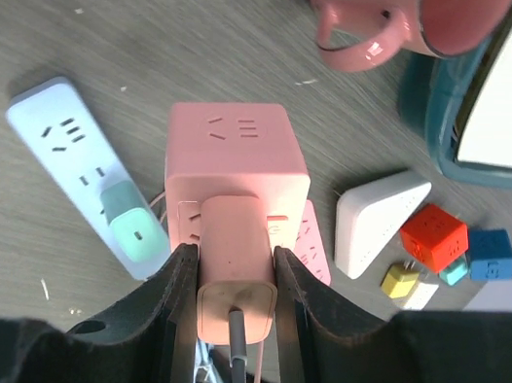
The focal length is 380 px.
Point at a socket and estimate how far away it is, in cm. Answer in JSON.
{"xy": [51, 118], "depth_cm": 23.8}
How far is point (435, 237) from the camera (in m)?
0.494
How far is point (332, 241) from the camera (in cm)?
47.5
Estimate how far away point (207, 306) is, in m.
0.130
